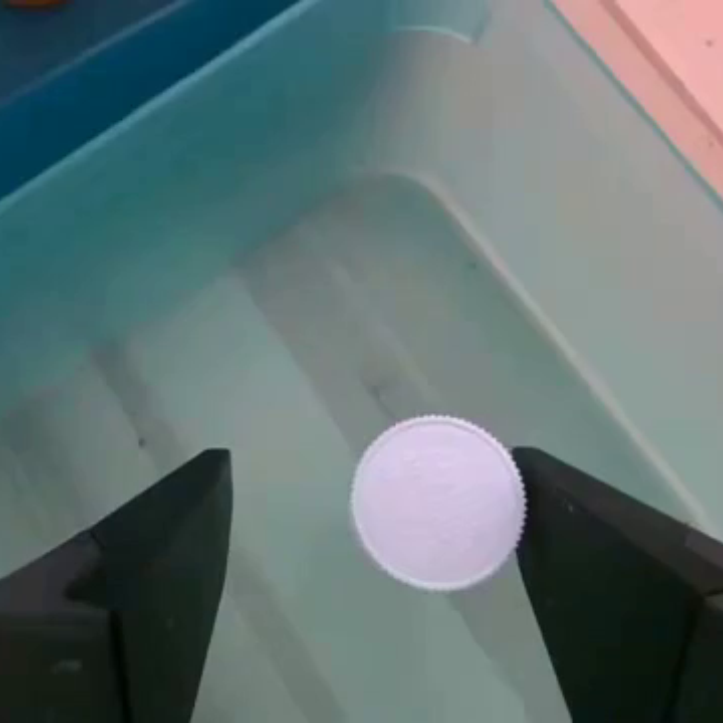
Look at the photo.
The distance between the camera and the mint green bin at pixel <390, 229> comes out to 17cm.
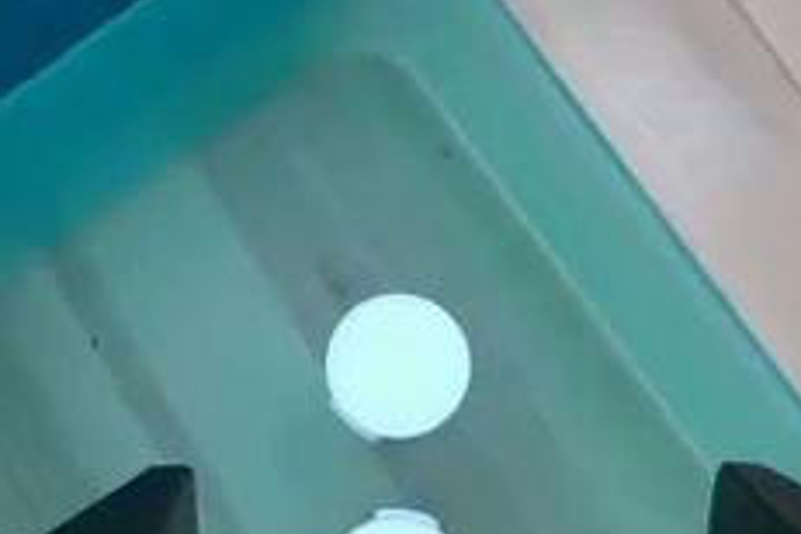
The distance between the camera and the round white cap at pixel <397, 355> comes out to 20cm.
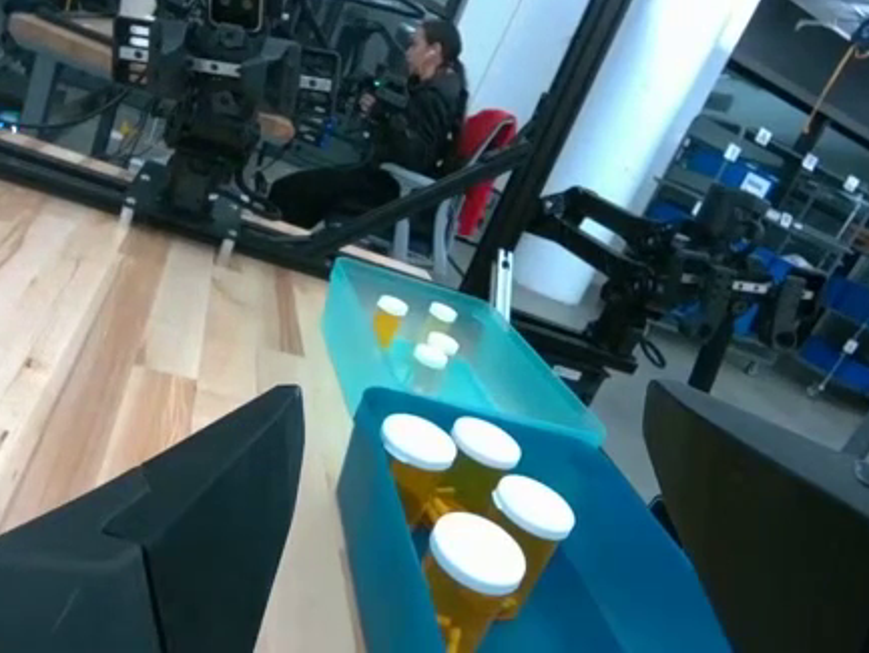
The distance between the camera and the white cap at pixel <478, 555> comes out to 30cm.
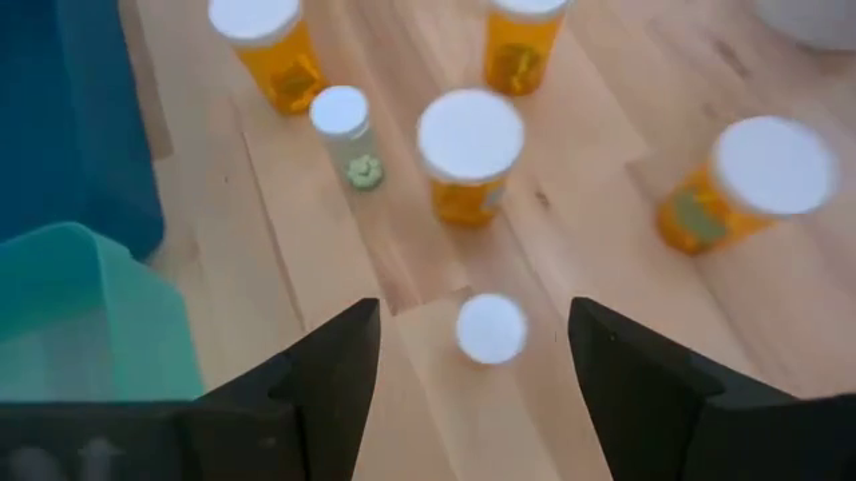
The distance between the camera and the small amber medicine bottle at pixel <260, 24> comes out to 21cm.
